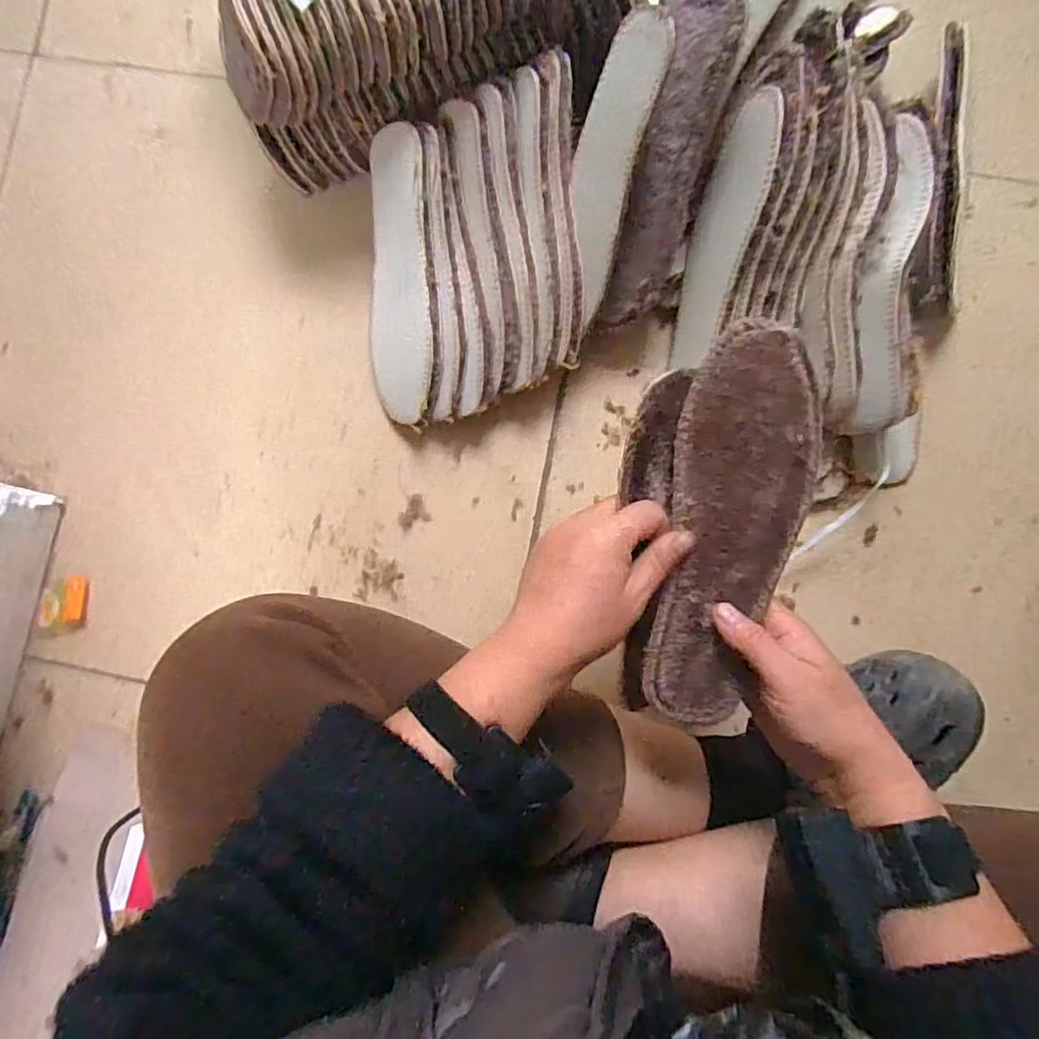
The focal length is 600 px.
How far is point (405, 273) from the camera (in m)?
0.522
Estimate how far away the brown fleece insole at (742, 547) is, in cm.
36.7
